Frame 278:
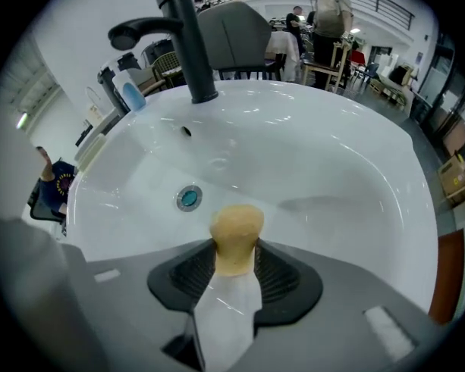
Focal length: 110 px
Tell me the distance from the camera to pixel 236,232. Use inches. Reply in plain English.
The distance between the camera and pixel 236,232 comes out to 3.8 in.

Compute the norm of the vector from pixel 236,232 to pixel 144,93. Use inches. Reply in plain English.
Pixel 144,93 lies at a distance from pixel 236,232 of about 54.2 in.

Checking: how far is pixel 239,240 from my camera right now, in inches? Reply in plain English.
Pixel 239,240 appears at a camera distance of 3.8 in.

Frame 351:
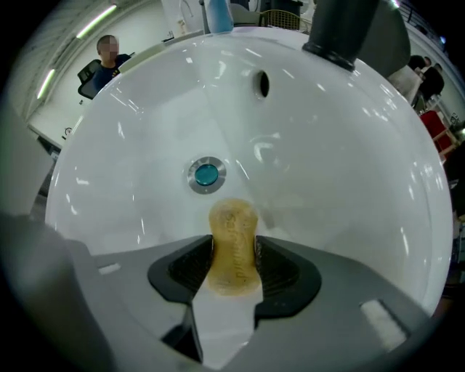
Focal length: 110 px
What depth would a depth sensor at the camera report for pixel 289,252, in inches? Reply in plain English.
Along the camera's viewing axis, pixel 289,252 is 2.4 in out.

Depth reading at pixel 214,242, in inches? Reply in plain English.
From the viewpoint of this photo, pixel 214,242 is 3.7 in away.

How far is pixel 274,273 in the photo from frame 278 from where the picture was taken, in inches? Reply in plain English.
Measured from the camera, pixel 274,273 in the photo from frame 278 is 2.7 in away.

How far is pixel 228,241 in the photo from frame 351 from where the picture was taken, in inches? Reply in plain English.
Along the camera's viewing axis, pixel 228,241 in the photo from frame 351 is 3.6 in out.

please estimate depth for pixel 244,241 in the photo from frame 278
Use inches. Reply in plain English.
From the lens, pixel 244,241 in the photo from frame 278 is about 3.8 in away.

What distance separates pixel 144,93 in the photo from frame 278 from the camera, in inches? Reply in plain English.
Relative to the camera, pixel 144,93 in the photo from frame 278 sits at a depth of 28.6 in.

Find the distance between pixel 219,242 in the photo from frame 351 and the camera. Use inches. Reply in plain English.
The camera sees pixel 219,242 in the photo from frame 351 at a depth of 3.7 in.

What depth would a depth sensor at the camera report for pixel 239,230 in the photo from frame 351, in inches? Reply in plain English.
As far as I can tell, pixel 239,230 in the photo from frame 351 is 3.7 in from the camera.

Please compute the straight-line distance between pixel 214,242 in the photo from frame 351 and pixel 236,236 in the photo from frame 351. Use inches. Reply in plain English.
Taking depth into account, pixel 214,242 in the photo from frame 351 and pixel 236,236 in the photo from frame 351 are 0.9 in apart.

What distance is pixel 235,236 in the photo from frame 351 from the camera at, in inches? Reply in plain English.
The camera is separated from pixel 235,236 in the photo from frame 351 by 3.6 in.

